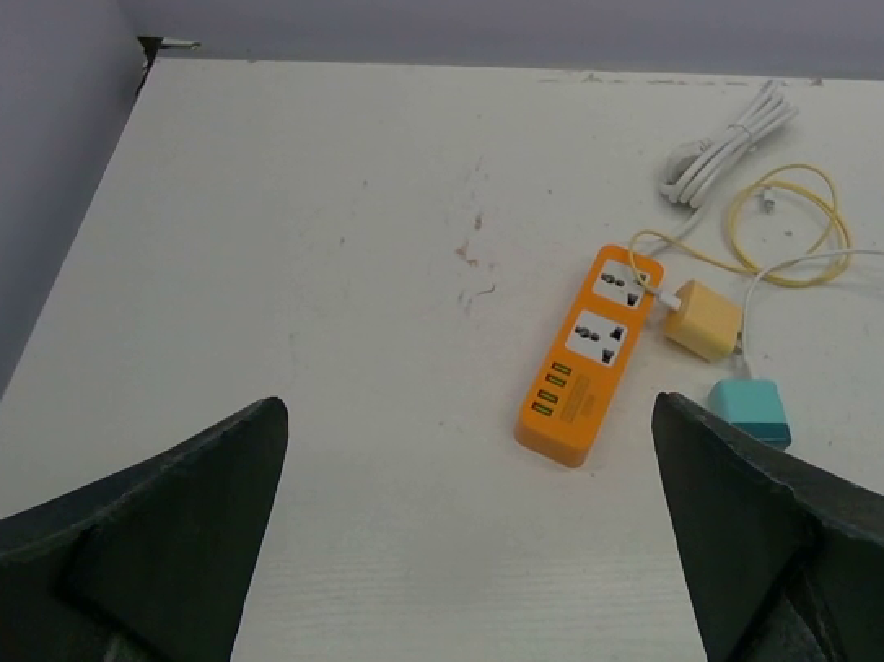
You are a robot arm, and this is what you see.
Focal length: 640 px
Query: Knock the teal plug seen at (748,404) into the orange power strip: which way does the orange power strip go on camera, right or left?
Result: left
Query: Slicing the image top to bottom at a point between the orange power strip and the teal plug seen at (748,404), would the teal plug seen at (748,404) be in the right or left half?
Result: right
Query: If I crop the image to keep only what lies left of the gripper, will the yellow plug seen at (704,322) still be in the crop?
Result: no
